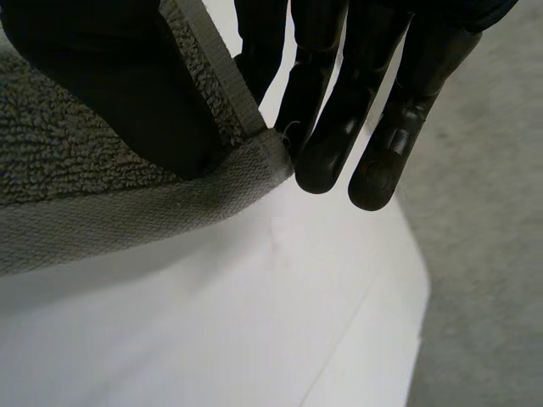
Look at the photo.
nearer item, point column 355, row 231 vs point column 534, row 315 = point column 355, row 231
distance from camera to point column 448, row 391 (meters) = 0.65
camera proximity point column 25, row 366 vs point column 456, row 215 = point column 25, row 366
sensor-to-point column 400, row 186 distance (meters) = 0.59
depth at point column 446, row 96 (meters) = 0.51
